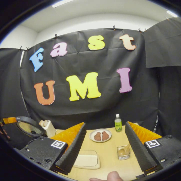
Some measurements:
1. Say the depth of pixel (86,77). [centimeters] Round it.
Roughly 89 cm.
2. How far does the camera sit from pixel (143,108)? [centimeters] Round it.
84 cm.
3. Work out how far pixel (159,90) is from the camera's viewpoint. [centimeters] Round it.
It's roughly 76 cm from the lens.
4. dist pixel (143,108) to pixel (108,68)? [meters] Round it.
Looks like 0.71 m.
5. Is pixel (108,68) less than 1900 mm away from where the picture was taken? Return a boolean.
True
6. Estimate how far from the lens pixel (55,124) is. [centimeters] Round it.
It's 91 cm away.
